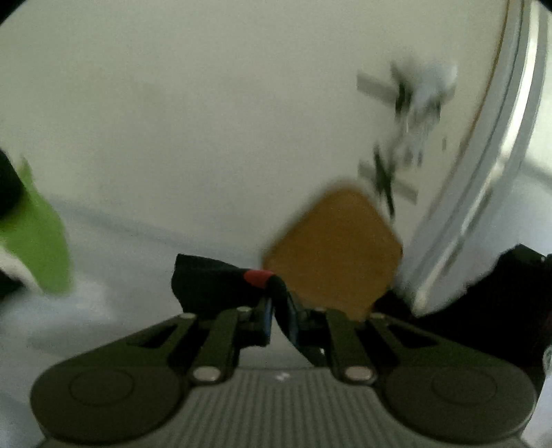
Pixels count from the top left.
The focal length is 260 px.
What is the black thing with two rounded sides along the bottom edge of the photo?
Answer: It looks like the gripper that the camera is mounted on.
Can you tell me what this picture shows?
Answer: A black gripper reaches in from the bottom edge near some dark, cloth-like material, with a brown rounded square object, something green at the left and a pale wall blurred behind.
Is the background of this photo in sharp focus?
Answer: No, the background is quite blurry.
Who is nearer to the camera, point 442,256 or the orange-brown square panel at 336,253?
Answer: the orange-brown square panel at 336,253
